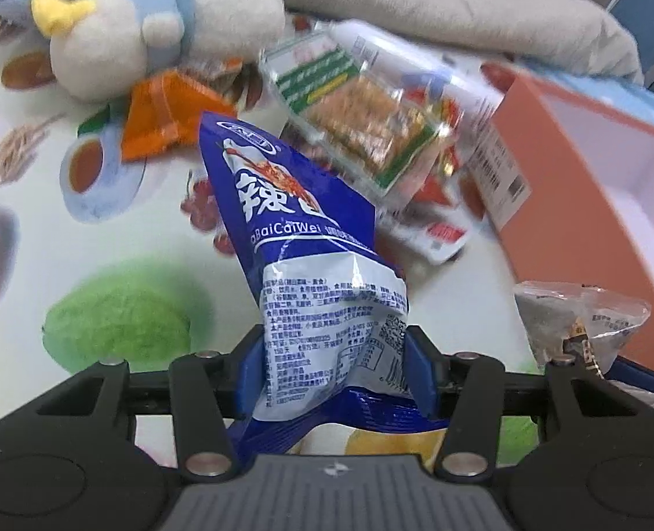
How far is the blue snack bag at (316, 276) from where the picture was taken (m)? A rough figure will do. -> 0.14
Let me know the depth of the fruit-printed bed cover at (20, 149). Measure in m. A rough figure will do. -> 0.28
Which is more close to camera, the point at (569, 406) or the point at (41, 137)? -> point at (569, 406)
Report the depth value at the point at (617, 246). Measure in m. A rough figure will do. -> 0.25
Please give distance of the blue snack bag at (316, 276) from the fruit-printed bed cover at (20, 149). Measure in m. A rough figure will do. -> 0.29
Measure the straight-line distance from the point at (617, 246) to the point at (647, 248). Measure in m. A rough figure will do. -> 0.31
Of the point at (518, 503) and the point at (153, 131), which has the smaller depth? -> point at (518, 503)
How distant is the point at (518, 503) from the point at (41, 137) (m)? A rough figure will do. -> 0.38
